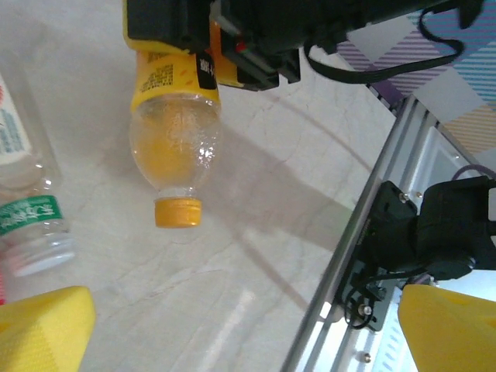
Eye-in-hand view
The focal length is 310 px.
Looking at the picture, what's the actual width of the small orange cap in cm? A rough figure will do. Number only.
Answer:
2
